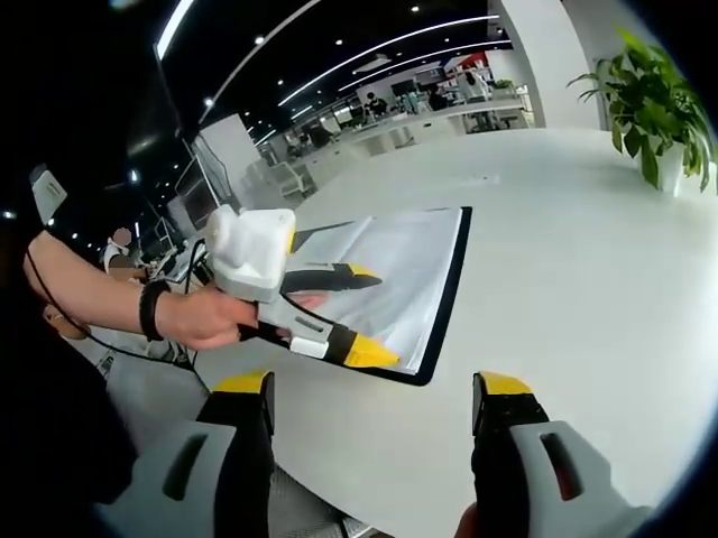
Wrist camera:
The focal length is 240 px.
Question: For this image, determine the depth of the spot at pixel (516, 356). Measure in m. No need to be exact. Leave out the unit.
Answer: 0.17

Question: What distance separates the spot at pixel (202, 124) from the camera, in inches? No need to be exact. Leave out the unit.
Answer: 121

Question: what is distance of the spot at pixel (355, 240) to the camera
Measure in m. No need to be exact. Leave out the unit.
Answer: 0.43

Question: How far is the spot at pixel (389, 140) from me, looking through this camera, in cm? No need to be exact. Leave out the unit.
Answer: 312

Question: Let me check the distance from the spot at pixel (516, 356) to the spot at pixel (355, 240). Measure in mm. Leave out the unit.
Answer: 334

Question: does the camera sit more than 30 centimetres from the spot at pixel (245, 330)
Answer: No.

